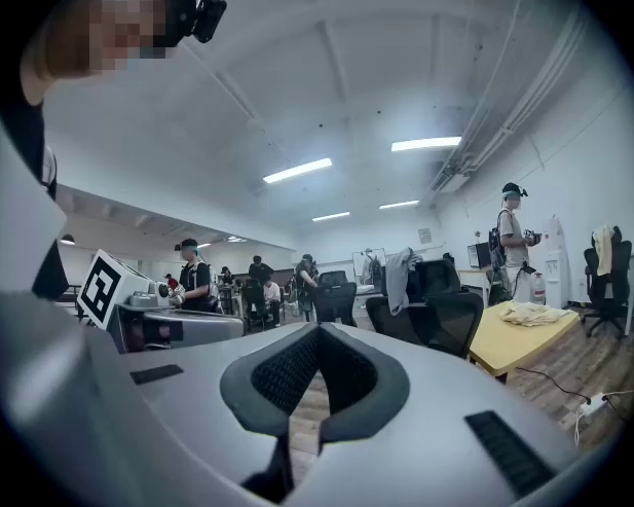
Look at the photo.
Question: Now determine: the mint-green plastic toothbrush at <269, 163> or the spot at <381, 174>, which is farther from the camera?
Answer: I can't spot any mint-green plastic toothbrush.

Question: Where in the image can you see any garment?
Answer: <399, 276>

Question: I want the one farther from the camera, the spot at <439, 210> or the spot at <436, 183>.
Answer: Looks like the spot at <439, 210>.

